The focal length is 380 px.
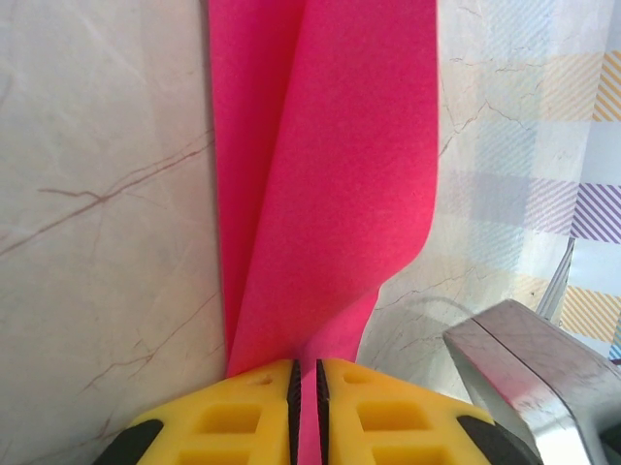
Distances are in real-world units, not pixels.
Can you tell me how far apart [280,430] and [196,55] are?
6.3cm

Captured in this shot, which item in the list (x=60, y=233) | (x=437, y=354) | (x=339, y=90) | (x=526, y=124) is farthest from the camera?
(x=526, y=124)

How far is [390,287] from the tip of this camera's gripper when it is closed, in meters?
0.053

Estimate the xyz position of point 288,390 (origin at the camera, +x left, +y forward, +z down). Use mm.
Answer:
(3, 73, 30)

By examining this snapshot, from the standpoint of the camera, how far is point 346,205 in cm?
8.0

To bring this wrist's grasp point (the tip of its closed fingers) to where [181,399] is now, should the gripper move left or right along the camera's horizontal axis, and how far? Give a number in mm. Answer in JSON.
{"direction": "left", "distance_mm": 23}

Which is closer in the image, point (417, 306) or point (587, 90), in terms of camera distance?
point (417, 306)

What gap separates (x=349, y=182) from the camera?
0.079 meters

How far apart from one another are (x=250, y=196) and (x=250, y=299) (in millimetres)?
22

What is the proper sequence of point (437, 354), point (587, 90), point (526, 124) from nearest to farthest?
point (437, 354), point (526, 124), point (587, 90)

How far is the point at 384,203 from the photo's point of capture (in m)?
0.083

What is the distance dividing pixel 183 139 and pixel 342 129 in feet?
0.101

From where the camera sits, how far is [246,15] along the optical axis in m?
0.066

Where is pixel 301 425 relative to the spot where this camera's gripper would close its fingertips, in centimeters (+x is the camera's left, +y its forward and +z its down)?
(0.2, 0.7, 1.6)

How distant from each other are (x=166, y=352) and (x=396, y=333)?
98 mm

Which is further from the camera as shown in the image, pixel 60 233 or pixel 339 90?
pixel 339 90

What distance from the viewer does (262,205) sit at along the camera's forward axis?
0.077 meters

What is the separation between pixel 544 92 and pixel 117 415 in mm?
297

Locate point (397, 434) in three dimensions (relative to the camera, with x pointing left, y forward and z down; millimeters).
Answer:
(-14, 59, 31)

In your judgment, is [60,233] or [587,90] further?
[587,90]

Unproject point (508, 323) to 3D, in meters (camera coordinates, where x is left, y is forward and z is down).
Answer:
(-0.054, 0.100, 0.024)

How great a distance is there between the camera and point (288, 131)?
0.246ft

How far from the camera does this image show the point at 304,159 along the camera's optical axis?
3.00 inches

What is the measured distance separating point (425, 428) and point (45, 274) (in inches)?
2.45

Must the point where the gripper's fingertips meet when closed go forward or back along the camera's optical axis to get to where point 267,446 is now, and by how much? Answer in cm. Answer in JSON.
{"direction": "back", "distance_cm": 3.7}

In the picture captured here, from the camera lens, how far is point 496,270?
245 millimetres

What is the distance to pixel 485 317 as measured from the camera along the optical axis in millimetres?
106
